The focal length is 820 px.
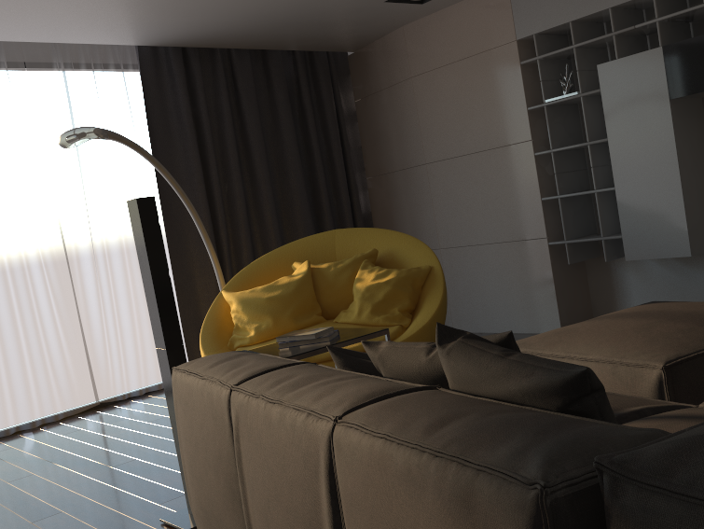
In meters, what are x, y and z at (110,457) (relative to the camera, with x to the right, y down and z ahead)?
(-1.29, 1.05, 4.65)

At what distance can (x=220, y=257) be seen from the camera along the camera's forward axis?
21.6 feet

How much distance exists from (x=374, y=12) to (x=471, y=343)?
4694 mm

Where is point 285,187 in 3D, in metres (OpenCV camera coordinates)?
(-0.54, -0.64, 7.02)

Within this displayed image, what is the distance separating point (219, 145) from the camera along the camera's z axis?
666cm

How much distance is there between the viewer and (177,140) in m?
6.38

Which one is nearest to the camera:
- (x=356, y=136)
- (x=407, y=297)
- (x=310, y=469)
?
(x=310, y=469)

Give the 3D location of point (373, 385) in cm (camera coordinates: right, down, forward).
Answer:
(5, 28, 189)

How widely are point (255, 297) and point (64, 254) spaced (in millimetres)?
1808

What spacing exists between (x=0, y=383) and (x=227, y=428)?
392 centimetres

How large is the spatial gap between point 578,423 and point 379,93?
6.02 metres

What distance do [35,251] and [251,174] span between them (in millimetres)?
1711

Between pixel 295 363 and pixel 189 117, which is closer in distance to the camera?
pixel 295 363

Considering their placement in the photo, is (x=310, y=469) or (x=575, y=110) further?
(x=575, y=110)

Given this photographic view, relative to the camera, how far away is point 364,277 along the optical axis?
16.4ft

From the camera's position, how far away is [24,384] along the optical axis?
587cm

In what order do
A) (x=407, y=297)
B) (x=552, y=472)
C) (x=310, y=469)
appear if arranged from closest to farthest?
(x=552, y=472)
(x=310, y=469)
(x=407, y=297)

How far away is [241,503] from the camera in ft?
7.85

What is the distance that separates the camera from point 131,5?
16.6 feet

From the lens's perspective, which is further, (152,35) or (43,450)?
(152,35)

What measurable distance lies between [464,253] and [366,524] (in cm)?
494

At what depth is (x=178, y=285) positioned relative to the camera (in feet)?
20.5

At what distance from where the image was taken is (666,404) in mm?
2233
